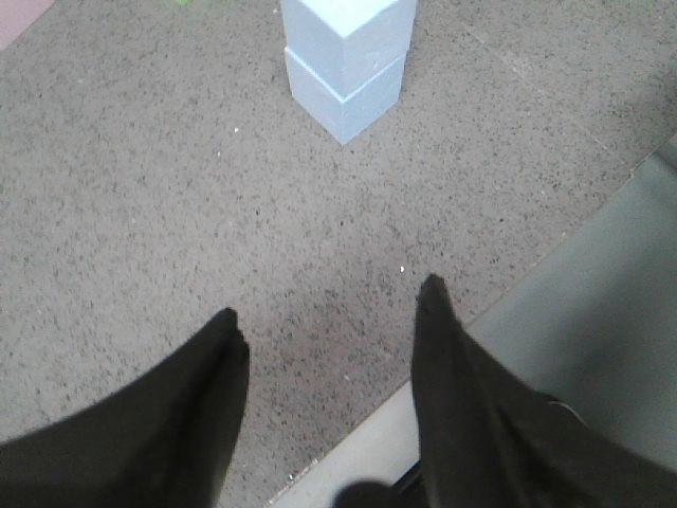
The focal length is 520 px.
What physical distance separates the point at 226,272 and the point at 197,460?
282 millimetres

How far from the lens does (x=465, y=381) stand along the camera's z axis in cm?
9.3

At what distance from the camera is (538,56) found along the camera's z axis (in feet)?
1.393

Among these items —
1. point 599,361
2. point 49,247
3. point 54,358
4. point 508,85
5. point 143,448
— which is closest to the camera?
point 143,448

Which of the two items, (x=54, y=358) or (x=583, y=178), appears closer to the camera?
(x=54, y=358)

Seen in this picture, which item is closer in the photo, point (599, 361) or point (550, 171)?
point (550, 171)

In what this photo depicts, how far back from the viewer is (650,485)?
0.063 metres

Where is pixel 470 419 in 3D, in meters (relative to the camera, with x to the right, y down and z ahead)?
(0.022, 0.032, 0.089)

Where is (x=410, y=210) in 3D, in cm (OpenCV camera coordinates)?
(5.2, -1.5, 37.8)

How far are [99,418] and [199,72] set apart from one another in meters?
0.389

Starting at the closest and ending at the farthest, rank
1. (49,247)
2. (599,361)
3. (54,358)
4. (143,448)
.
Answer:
(143,448)
(54,358)
(49,247)
(599,361)

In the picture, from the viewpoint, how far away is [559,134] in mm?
399

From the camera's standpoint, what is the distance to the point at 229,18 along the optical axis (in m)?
0.441

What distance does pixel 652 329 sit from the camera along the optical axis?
1190mm

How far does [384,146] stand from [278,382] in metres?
0.188

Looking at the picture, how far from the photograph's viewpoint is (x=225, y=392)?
0.328 feet

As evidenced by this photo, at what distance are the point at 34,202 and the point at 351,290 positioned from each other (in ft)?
0.789

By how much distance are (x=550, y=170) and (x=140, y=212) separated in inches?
11.96

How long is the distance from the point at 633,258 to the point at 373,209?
1.104 metres

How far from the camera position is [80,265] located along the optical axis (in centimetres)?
36.4

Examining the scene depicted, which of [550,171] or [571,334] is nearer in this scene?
[550,171]

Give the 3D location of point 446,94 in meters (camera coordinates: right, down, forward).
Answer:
(0.085, -0.108, 0.413)

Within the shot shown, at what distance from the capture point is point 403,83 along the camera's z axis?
16.43 inches
